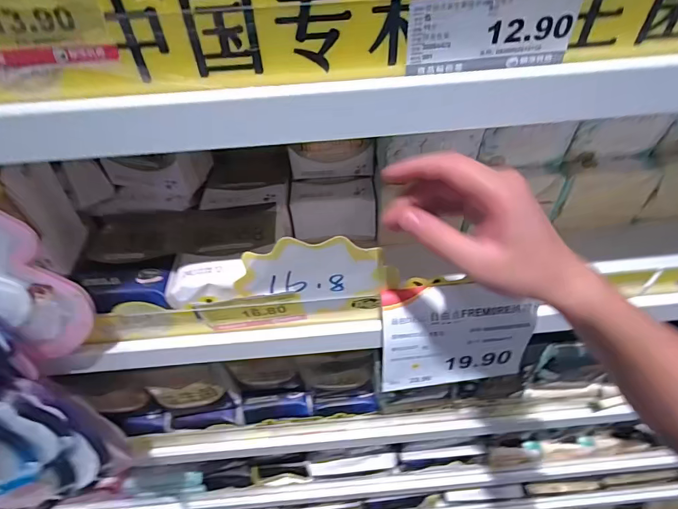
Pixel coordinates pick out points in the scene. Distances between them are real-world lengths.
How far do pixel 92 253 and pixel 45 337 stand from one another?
0.269ft

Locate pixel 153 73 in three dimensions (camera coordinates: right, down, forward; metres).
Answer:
(-0.099, -0.096, 0.225)

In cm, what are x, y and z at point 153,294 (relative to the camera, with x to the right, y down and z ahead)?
(-16.0, 3.6, 35.4)

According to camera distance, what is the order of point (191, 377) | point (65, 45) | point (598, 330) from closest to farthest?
1. point (65, 45)
2. point (598, 330)
3. point (191, 377)

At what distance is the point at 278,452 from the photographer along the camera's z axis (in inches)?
25.63

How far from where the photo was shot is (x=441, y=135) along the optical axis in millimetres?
365

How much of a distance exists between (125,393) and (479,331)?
407 mm

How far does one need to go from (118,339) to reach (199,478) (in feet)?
1.48

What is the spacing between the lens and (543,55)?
23.1cm

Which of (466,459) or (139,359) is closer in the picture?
(139,359)

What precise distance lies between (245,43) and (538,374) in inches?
17.98

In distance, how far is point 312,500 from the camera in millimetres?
826

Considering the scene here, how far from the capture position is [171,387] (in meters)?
0.47

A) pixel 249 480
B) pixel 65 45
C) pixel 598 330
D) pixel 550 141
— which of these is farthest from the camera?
pixel 249 480

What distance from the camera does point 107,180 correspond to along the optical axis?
1.445 ft

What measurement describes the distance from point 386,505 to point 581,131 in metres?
0.87

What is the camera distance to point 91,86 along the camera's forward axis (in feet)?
0.75

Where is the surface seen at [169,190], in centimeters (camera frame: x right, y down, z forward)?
(-17.7, -6.5, 43.3)

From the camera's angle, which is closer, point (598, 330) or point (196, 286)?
point (598, 330)

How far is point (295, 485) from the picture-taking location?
29.82 inches

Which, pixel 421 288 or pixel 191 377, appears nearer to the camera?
pixel 421 288

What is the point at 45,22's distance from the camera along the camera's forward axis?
0.676 feet

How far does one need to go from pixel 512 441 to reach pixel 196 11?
2.627 feet
